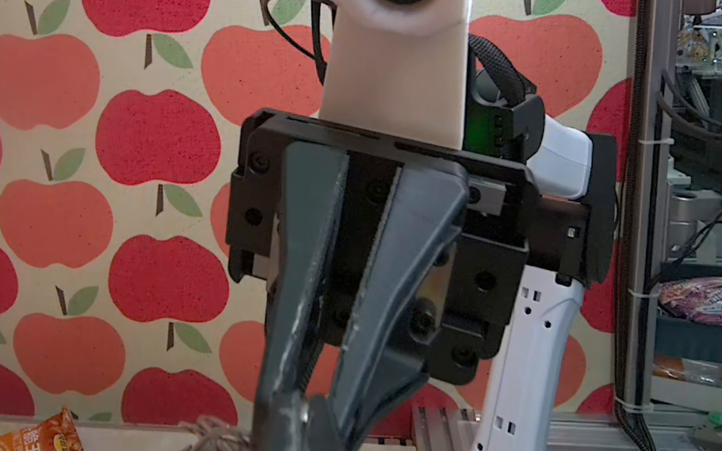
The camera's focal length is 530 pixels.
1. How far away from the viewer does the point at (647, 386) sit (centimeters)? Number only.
81.9
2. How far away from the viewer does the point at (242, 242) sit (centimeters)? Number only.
19.8
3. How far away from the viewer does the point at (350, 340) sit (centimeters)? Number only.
12.4
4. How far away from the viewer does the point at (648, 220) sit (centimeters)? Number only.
73.7
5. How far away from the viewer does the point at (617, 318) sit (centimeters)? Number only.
81.1
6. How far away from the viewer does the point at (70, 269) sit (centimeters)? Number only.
80.2
